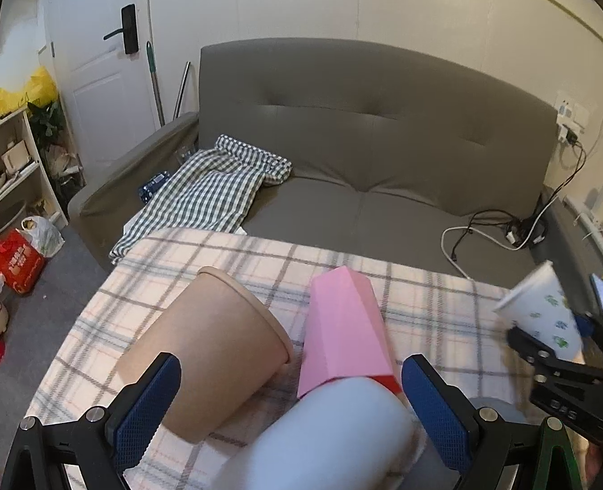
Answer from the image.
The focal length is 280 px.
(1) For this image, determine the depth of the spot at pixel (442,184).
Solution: 723 mm
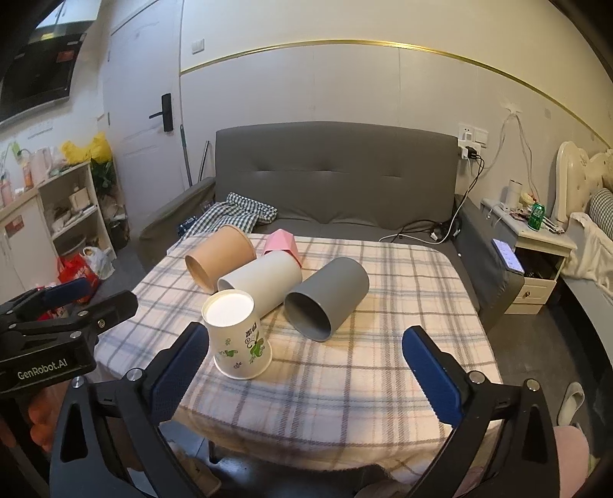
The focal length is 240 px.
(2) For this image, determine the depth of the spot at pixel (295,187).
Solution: 1022 mm
